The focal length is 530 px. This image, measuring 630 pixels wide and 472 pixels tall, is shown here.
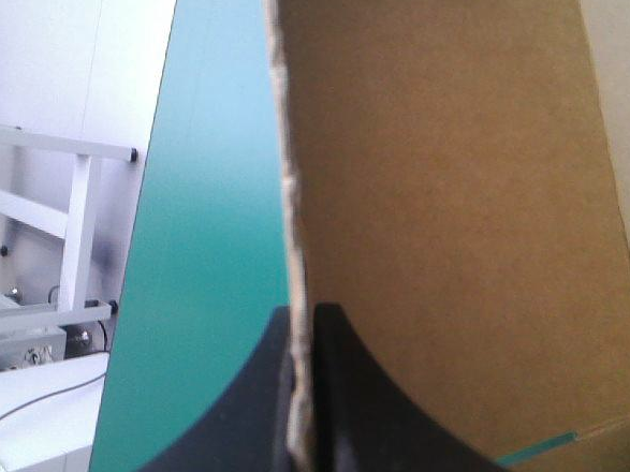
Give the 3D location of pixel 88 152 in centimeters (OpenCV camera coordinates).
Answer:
(-86.4, -31.8, 200.4)

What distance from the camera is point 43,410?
1.51 m

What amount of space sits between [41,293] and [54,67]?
3.488 feet

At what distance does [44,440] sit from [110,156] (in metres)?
1.09

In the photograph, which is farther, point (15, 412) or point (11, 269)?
point (11, 269)

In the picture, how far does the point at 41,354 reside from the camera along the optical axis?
2.12 m

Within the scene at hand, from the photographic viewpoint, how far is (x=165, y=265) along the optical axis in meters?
0.48

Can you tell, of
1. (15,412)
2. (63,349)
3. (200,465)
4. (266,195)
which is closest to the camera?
(200,465)

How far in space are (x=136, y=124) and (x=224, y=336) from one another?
180.3cm

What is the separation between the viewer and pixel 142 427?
0.49m

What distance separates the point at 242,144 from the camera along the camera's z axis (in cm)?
42.1

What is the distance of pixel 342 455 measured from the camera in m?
0.07

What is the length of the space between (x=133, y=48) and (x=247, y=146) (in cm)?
190.1

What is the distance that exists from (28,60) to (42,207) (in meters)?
0.79

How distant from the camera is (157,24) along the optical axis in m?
1.98

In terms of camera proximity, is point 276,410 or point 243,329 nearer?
point 276,410

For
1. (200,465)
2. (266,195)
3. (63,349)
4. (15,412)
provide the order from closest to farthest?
(200,465) → (266,195) → (15,412) → (63,349)

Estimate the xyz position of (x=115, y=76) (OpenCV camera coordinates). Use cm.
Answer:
(-81.6, -65.3, 213.2)

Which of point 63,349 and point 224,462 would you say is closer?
point 224,462

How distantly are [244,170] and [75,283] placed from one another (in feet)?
6.09

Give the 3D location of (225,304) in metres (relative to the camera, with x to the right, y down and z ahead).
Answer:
(-0.071, 0.054, 0.426)

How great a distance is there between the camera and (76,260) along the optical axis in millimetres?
2038

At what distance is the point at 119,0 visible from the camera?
2128 millimetres
